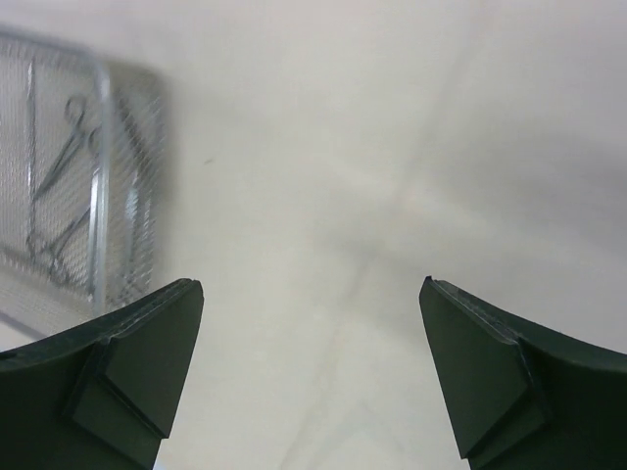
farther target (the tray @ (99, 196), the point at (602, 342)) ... The tray @ (99, 196).
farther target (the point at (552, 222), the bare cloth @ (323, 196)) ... The bare cloth @ (323, 196).
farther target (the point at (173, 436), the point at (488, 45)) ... The point at (173, 436).
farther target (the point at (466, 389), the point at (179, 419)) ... The point at (179, 419).
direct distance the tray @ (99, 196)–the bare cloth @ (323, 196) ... 16.2 centimeters.
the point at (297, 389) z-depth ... 32.8 centimeters.
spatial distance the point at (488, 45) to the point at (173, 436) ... 44.0 centimeters.
